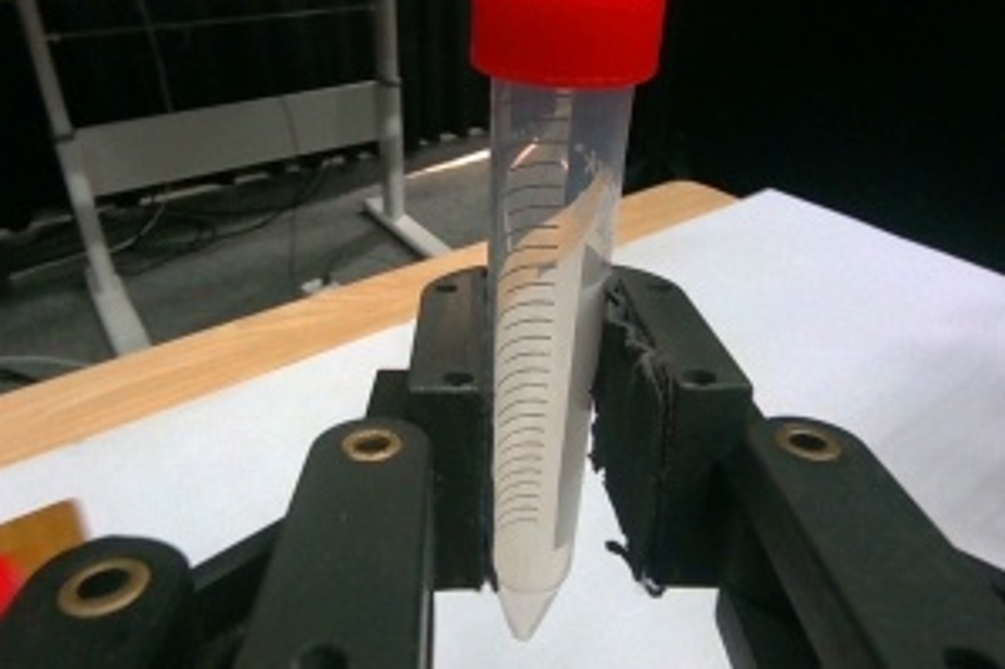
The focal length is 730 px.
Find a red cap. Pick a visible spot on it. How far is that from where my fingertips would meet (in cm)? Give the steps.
Where the fingertips would meet: at (539, 355), depth ≈ 11.4 cm
Red cap: at (569, 8), depth ≈ 6.6 cm
Forward = object depth − fingertip depth = 6.6 − 11.4 = -4.8 cm
Right of the fingertips ≈ -0.1 cm
Down from the fingertips ≈ -3.5 cm
Straight-line distance = √(forward² + right² + down²) = √((-4.8)² + (-0.1)² + (-3.5)²) = 5.9 cm
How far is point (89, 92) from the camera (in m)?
1.703
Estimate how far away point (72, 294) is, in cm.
171.6
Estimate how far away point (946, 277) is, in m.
0.544
